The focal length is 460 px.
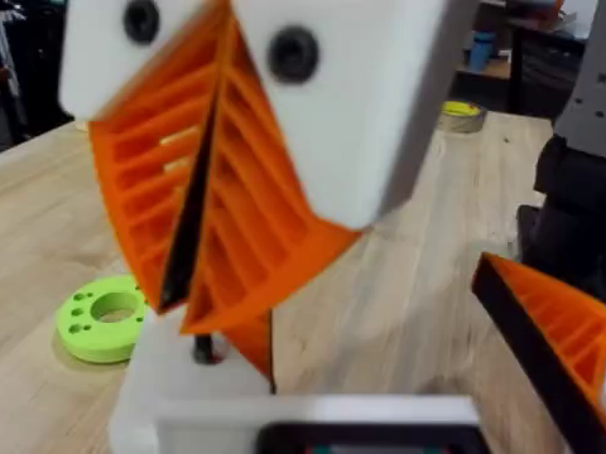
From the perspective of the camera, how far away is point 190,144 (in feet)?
0.415

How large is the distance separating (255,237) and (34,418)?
10.77 inches

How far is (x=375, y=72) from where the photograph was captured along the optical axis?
92 mm

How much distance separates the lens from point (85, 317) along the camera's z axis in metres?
0.353

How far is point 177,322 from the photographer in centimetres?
14.0

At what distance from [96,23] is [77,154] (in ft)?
1.966

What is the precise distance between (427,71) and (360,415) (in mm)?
74

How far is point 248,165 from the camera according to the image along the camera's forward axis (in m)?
0.121

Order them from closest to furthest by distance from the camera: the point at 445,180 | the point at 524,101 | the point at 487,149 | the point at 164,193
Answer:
the point at 164,193, the point at 445,180, the point at 487,149, the point at 524,101

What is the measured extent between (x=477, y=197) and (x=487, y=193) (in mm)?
22

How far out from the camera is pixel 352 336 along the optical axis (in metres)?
0.387

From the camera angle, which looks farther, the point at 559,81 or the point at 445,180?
the point at 559,81

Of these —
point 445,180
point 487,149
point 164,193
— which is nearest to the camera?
point 164,193

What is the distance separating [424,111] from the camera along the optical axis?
0.334ft

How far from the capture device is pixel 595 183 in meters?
0.408

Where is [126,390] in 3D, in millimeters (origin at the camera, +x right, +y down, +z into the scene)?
(-46, 42, 116)

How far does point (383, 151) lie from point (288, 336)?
30.5cm

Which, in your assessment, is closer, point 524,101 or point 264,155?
point 264,155

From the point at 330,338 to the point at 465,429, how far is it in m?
0.285

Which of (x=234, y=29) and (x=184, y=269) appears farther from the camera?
(x=184, y=269)

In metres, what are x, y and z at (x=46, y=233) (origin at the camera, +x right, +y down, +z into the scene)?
(-0.278, 0.007, 0.478)

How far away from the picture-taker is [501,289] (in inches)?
7.46

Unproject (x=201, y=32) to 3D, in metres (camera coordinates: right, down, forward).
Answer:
(-0.026, -0.050, 0.116)
